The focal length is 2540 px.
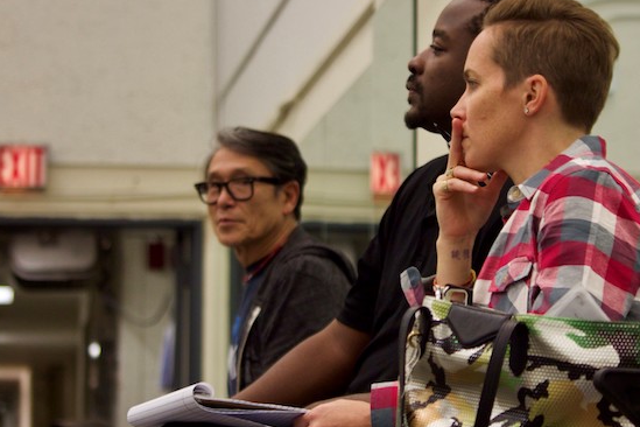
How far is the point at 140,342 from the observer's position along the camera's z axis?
51.9 ft

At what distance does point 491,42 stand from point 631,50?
1.91 m

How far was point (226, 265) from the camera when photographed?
13.1 metres

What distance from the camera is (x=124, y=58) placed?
44.0 ft

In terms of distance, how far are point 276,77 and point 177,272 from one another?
8.29 ft

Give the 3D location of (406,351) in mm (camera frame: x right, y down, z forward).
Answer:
(94, 150, 2759)

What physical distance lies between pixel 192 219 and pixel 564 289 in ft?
35.2

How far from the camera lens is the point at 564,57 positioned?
3122mm

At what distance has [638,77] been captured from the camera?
5050mm

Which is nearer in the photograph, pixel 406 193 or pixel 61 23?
pixel 406 193

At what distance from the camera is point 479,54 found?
10.6 feet

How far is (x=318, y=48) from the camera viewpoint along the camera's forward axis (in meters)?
10.1

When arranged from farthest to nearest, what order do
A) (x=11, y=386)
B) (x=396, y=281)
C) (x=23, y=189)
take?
(x=11, y=386)
(x=23, y=189)
(x=396, y=281)

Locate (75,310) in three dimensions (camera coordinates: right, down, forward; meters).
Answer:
(-2.24, 0.89, 23.22)

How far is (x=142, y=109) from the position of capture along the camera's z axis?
13.4 m

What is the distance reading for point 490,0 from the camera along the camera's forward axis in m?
4.17

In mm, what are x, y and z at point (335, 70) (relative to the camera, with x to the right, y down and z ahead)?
(56, -530, 9409)

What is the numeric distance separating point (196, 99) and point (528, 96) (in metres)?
10.5

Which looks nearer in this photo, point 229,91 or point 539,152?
point 539,152

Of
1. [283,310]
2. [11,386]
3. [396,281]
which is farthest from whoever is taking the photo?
[11,386]

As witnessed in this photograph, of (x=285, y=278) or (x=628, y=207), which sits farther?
(x=285, y=278)

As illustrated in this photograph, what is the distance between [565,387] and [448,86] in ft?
5.42

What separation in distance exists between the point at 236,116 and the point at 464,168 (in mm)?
9679
